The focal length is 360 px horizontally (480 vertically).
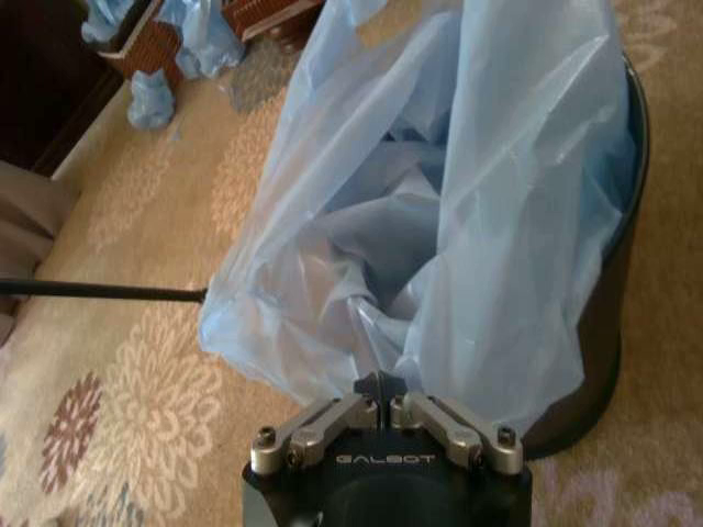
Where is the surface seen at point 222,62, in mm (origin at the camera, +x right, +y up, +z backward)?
(-412, 481, -1107)

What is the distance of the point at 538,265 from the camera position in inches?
7.23

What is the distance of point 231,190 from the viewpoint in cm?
87.3

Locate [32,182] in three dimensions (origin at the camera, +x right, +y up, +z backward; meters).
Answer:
(-1.168, 0.233, -1.287)

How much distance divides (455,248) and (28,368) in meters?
1.367

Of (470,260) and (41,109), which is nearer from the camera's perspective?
(470,260)

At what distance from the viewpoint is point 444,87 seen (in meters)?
0.257

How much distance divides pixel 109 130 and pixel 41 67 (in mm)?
422

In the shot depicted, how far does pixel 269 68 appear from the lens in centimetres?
101.4

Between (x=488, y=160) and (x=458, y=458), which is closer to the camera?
(x=458, y=458)

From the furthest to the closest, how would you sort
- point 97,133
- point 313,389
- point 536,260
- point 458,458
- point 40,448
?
point 97,133 > point 40,448 > point 313,389 > point 536,260 > point 458,458

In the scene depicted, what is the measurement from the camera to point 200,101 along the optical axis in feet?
3.807

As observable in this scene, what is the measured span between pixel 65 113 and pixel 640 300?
2.192 meters

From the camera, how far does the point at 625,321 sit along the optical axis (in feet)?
1.271

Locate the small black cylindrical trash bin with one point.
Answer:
[615, 317]

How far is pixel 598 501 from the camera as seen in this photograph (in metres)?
0.346

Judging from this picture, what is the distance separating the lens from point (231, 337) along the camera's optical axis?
0.258m

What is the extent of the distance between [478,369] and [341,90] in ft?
0.591

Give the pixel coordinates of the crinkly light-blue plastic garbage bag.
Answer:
[439, 221]
